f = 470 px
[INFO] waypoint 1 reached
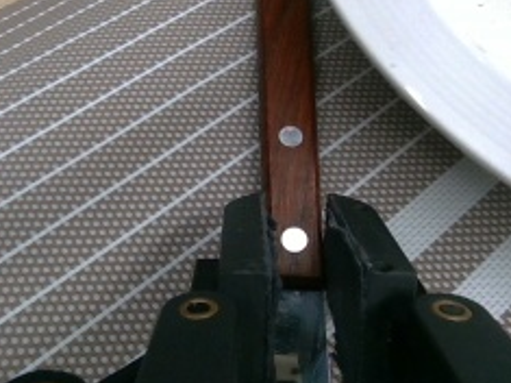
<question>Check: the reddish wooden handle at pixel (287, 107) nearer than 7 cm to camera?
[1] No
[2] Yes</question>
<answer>[1]</answer>
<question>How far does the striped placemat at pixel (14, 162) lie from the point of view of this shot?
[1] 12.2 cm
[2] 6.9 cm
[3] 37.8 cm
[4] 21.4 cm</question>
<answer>[1]</answer>
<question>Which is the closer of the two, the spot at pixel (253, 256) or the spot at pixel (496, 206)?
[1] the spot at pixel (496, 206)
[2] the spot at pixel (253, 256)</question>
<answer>[2]</answer>
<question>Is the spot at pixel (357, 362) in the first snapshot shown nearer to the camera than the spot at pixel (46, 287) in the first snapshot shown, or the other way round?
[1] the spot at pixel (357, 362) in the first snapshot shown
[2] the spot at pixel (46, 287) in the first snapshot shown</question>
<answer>[1]</answer>
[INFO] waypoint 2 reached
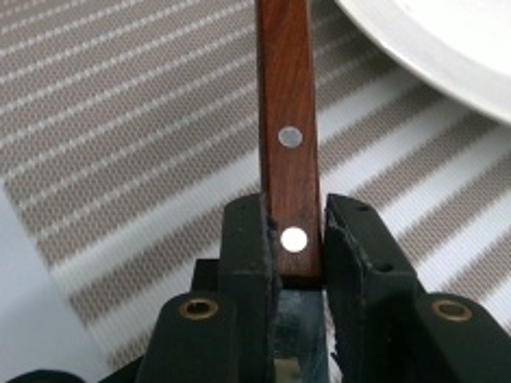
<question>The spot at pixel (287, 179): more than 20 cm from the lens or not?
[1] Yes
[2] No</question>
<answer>[2]</answer>
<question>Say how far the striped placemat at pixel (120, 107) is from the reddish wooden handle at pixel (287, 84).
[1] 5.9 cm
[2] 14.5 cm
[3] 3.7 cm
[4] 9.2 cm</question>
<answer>[4]</answer>
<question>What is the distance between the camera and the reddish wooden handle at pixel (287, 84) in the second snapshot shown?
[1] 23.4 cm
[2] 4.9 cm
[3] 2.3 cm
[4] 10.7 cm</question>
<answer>[4]</answer>
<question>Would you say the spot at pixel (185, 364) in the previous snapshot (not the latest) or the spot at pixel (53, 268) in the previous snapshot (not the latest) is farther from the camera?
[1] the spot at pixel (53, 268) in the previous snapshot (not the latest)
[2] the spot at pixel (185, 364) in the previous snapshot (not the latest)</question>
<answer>[1]</answer>
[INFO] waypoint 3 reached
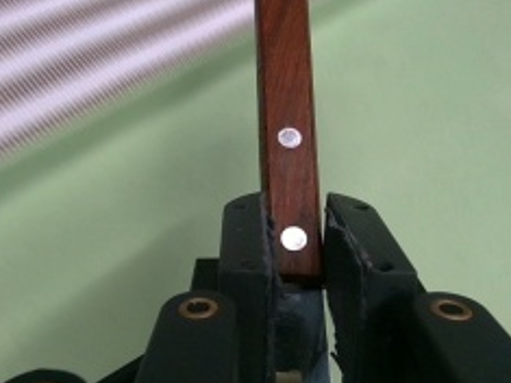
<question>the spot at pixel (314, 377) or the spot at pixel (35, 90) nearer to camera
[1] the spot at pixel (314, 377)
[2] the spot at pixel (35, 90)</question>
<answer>[1]</answer>
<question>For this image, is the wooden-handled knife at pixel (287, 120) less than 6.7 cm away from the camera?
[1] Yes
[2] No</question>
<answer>[2]</answer>
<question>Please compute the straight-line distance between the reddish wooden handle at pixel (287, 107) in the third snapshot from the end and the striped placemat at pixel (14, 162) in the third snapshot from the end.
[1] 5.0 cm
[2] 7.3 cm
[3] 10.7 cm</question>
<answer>[2]</answer>
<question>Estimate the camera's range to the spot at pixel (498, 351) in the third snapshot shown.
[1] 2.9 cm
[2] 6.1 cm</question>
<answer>[2]</answer>
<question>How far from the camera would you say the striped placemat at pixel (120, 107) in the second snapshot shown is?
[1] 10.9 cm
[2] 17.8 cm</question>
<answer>[2]</answer>
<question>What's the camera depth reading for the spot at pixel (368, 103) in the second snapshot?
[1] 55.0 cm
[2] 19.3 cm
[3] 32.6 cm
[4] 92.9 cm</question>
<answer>[2]</answer>
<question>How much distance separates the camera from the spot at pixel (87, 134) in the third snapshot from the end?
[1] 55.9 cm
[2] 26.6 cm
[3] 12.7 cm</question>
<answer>[3]</answer>
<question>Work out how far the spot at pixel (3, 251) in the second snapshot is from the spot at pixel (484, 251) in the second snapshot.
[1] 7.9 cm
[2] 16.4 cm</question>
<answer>[2]</answer>
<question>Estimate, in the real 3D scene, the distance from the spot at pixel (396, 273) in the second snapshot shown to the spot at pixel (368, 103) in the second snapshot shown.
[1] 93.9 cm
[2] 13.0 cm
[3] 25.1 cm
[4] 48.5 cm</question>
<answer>[2]</answer>
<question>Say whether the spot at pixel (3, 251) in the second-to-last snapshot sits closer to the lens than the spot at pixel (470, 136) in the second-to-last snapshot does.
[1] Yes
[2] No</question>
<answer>[1]</answer>
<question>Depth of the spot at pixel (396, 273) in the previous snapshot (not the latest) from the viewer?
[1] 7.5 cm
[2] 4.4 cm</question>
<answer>[1]</answer>
